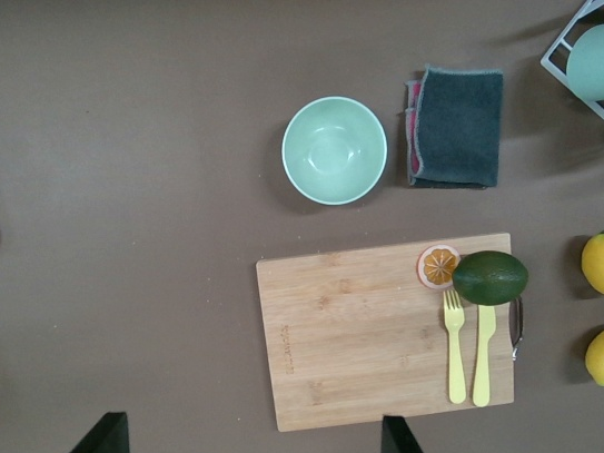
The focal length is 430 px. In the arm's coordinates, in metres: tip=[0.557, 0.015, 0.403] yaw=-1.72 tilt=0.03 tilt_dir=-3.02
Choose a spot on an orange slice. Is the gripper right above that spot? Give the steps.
Orange slice: pixel (438, 261)
Going straight down, the gripper lands at: (273, 272)
Offset right in the image ≈ 0.210 m
Offset up in the image ≈ 0.013 m
Image right, in the arm's axes = (cos(yaw), sin(yaw)) = (cos(-1.72), sin(-1.72)) = (-0.149, -0.989)
Image up, in the arm's axes = (-sin(yaw), cos(yaw)) = (0.989, -0.149)
Move = offset right × image right + offset up × image up = 0.210 × (-0.149, -0.989) + 0.013 × (0.989, -0.149) = (-0.018, -0.210) m
New position = tip + move = (0.557, 0.015) + (-0.018, -0.210) = (0.539, -0.195) m
Distance to move = √((-0.018)² + (-0.210)²) = 0.211 m
Lined up (within 0.02 m)? 0.211 ≥ 0.02, so no
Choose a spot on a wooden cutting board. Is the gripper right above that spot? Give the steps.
Wooden cutting board: pixel (357, 336)
Going straight down, the gripper lands at: (273, 272)
Offset right in the image ≈ 0.109 m
Offset up in the image ≈ -0.087 m
Image right, in the arm's axes = (cos(yaw), sin(yaw)) = (cos(-1.72), sin(-1.72)) = (-0.149, -0.989)
Image up, in the arm's axes = (-sin(yaw), cos(yaw)) = (0.989, -0.149)
Move = offset right × image right + offset up × image up = 0.109 × (-0.149, -0.989) + (-0.087) × (0.989, -0.149) = (-0.102, -0.095) m
New position = tip + move = (0.557, 0.015) + (-0.102, -0.095) = (0.455, -0.080) m
Distance to move = √((-0.102)² + (-0.095)²) = 0.139 m
Lined up (within 0.02 m)? 0.139 ≥ 0.02, so no
